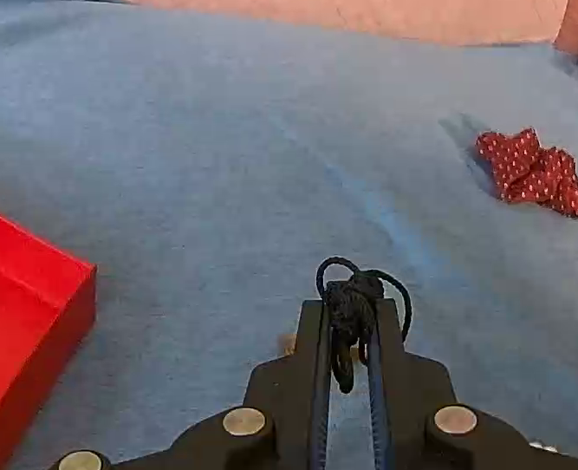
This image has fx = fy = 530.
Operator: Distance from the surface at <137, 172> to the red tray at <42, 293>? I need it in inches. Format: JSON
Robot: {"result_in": 4.0}
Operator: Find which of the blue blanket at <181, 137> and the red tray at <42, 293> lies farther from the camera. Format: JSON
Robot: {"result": "blue blanket"}
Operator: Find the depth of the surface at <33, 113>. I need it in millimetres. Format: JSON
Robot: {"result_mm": 304}
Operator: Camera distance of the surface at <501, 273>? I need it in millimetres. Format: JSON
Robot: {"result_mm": 312}
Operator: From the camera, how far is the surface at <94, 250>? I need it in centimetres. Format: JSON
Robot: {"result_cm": 24.7}
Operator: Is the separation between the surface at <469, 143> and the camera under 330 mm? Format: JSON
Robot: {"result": false}
